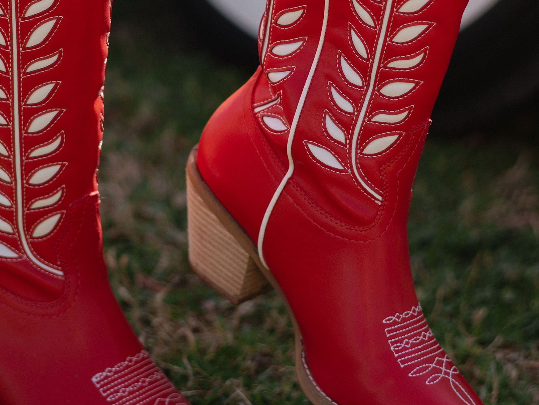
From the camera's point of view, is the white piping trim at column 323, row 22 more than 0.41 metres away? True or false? True.
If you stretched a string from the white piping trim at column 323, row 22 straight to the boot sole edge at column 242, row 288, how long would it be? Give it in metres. 0.170 metres.
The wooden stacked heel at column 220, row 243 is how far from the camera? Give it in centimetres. 99.6 centimetres.
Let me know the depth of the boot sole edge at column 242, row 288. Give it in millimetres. 995 millimetres.
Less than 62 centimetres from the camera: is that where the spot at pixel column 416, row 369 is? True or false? False.
